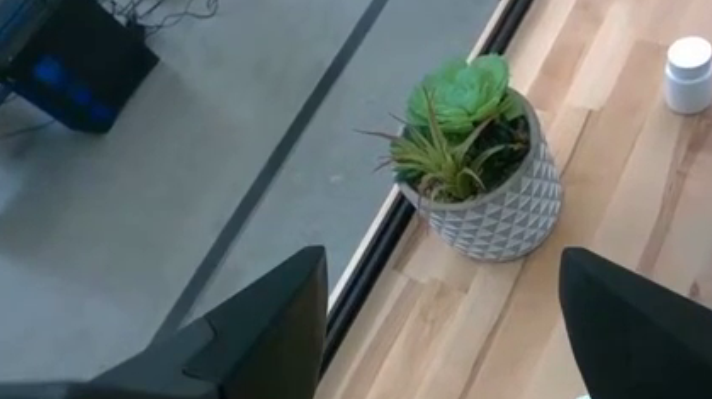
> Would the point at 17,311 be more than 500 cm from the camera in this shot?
no
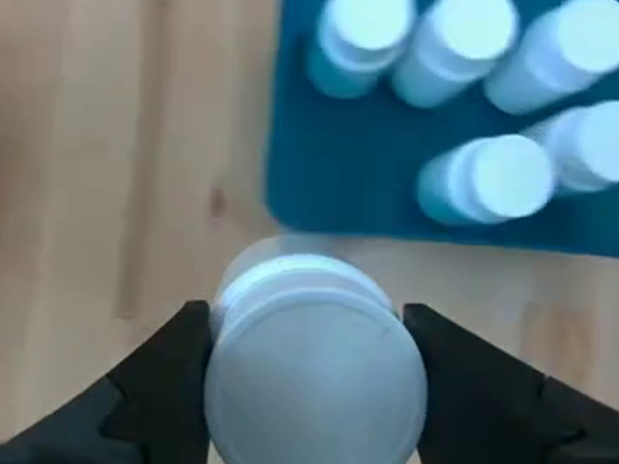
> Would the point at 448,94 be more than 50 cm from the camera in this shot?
no
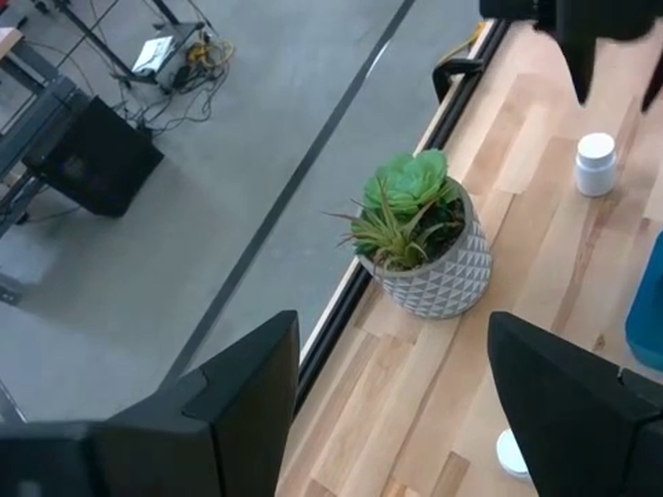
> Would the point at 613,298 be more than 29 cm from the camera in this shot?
yes
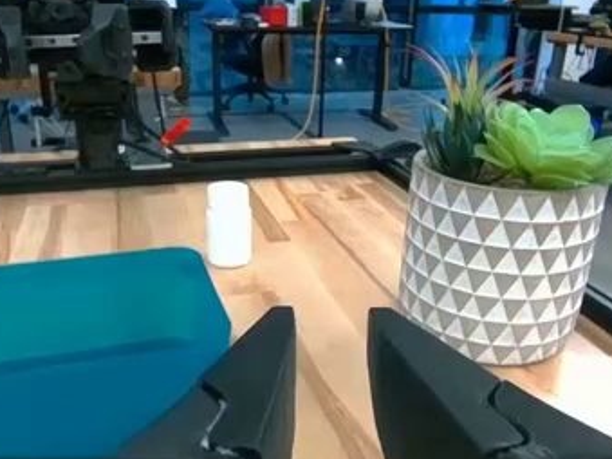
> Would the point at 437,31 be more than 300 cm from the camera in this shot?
yes
